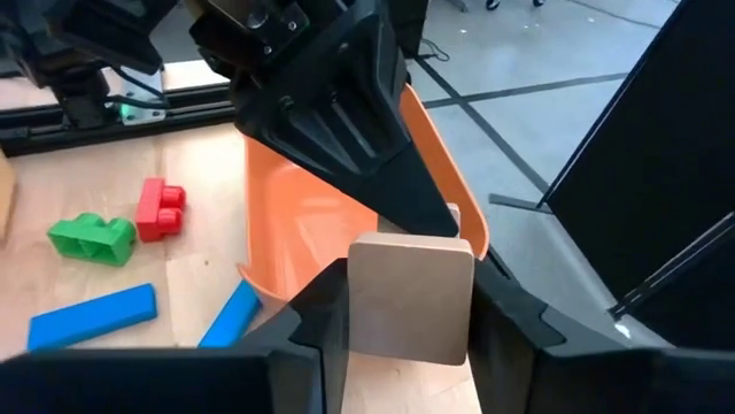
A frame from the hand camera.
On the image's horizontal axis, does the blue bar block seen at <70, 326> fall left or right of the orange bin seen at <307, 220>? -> left
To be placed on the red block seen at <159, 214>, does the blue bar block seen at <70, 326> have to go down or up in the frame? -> up
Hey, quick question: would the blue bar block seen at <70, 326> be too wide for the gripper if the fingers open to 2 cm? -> yes
